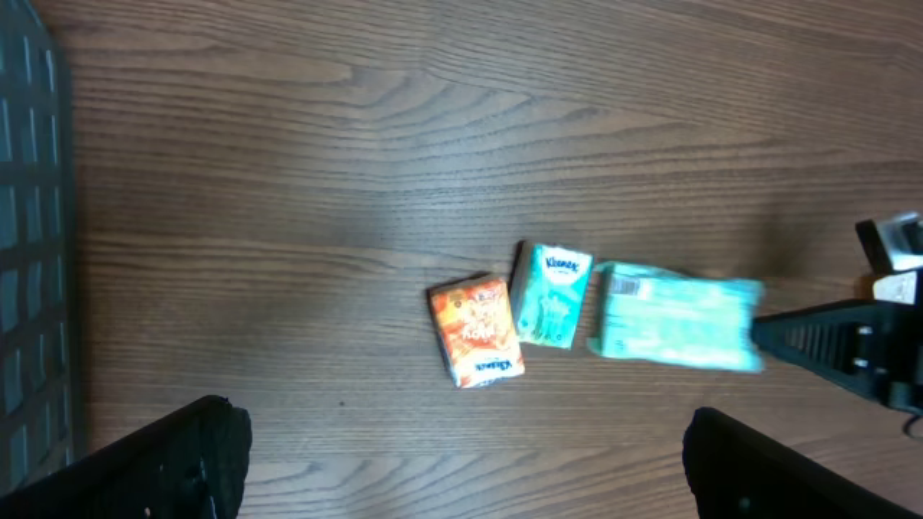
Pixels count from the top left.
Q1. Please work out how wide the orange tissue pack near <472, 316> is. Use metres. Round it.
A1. Somewhere near 0.05 metres.

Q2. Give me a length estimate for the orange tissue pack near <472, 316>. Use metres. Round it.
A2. About 0.08 metres.

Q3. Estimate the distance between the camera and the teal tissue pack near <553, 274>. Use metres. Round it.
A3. Estimated at 0.34 metres.

